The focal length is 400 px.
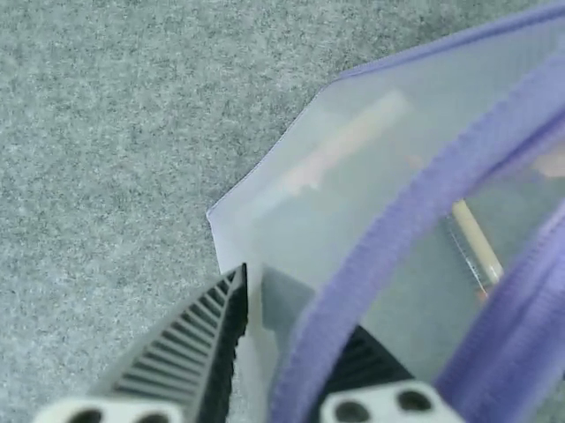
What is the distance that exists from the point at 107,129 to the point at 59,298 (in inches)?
4.84

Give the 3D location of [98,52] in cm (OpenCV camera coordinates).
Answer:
(-12.9, -11.4, 28.5)

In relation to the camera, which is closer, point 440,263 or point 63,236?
point 440,263

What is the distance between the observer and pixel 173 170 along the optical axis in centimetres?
27.7

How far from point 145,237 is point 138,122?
8.1cm

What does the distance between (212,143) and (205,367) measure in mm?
209

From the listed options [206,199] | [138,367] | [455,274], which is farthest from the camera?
[206,199]

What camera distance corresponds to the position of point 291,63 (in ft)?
0.902

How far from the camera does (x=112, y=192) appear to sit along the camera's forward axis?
0.280 meters

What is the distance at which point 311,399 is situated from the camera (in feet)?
0.273

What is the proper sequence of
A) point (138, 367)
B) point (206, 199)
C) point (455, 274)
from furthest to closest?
point (206, 199)
point (455, 274)
point (138, 367)

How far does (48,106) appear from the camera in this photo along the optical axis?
28.6 centimetres

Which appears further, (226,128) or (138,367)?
(226,128)

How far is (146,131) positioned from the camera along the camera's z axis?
0.918 feet

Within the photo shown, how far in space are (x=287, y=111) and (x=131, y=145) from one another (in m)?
0.111

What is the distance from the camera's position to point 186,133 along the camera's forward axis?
0.912 ft

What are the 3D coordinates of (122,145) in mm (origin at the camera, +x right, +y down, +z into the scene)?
(-111, -47, 281)

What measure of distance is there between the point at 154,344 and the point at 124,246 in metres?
0.201

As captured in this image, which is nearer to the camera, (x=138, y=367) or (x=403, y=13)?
(x=138, y=367)

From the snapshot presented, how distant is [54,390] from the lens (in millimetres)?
277

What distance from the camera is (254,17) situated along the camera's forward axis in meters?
0.278

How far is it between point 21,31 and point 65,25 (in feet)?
0.114

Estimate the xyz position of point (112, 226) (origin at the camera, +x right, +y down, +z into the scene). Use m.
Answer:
(-0.117, 0.010, 0.279)
